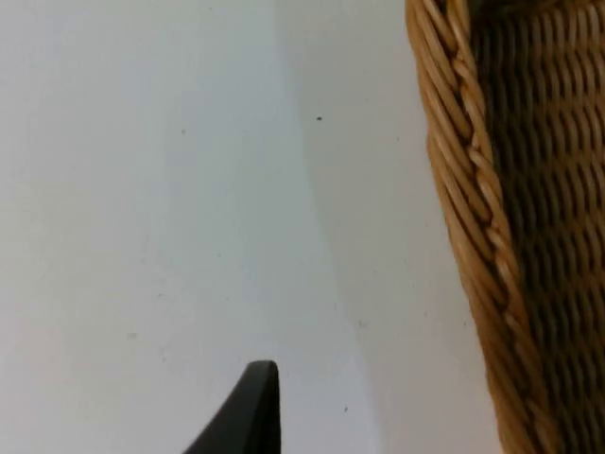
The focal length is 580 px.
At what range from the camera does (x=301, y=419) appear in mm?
225

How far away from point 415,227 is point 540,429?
0.085 m

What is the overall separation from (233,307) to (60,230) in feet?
0.227

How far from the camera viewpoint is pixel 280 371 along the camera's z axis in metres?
0.224

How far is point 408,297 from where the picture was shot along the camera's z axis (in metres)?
0.231

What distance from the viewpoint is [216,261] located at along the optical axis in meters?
0.221

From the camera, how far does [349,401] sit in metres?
0.228

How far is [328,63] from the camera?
22.6cm

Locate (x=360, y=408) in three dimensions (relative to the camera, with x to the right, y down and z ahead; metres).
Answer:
(0.021, 0.067, 0.229)

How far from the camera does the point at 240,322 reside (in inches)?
8.74

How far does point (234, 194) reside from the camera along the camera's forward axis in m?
0.221

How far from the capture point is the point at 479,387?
236 millimetres

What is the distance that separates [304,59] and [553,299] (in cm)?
13.6

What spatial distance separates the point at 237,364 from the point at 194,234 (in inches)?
2.07

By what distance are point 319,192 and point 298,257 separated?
27 mm

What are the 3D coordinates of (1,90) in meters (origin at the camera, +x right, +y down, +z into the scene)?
(-0.109, -0.052, 0.208)

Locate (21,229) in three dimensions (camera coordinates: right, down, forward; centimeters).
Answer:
(-10.2, -0.3, 21.0)
